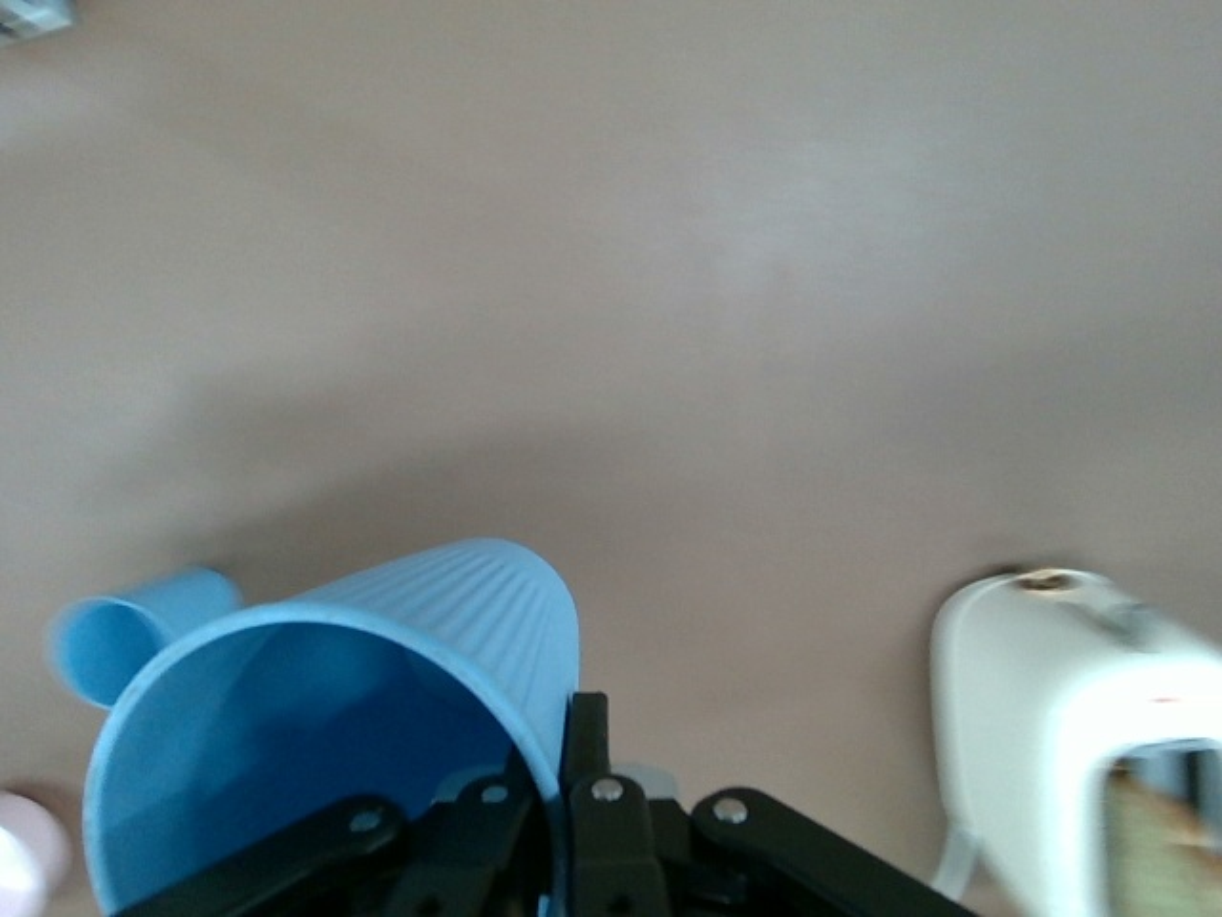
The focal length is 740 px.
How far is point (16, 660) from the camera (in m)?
0.616
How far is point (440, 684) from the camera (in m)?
0.212
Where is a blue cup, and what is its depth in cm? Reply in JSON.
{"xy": [396, 679], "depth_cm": 20.6}
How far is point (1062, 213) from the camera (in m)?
0.522
